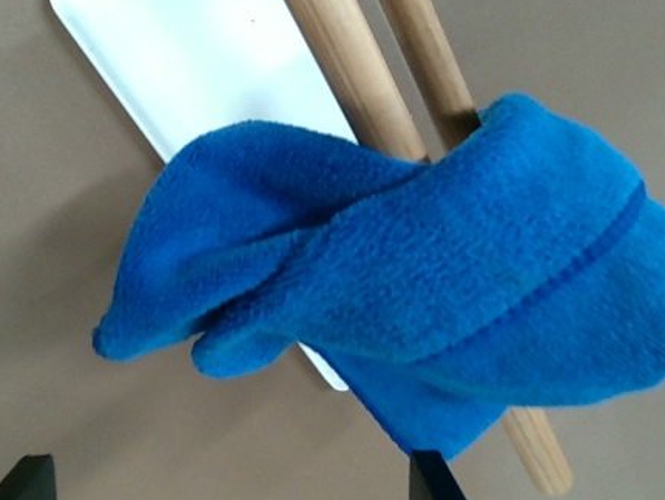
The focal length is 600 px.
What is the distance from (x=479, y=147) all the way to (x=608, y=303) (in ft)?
0.16

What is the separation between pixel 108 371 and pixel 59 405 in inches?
1.00

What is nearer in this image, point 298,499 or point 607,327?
point 607,327

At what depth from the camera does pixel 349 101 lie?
0.479 ft

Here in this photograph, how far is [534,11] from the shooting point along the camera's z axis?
1.113 ft

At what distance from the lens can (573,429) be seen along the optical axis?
0.44 metres

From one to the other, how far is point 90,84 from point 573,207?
186 millimetres

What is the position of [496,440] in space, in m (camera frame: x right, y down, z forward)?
(0.105, 0.124, 0.403)

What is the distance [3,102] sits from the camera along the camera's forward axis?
0.22 meters

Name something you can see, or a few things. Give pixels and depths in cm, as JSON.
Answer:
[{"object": "towel", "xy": [438, 278], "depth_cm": 14.0}]

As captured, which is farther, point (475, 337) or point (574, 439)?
point (574, 439)

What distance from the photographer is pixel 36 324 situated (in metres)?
0.24

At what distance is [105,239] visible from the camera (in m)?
0.25

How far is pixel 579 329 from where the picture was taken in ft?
0.49

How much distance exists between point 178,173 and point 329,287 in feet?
0.16

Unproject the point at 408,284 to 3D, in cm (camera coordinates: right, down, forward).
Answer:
(1.7, 0.8, 13.9)

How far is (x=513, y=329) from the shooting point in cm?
14.9

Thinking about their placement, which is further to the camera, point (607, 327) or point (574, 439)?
point (574, 439)
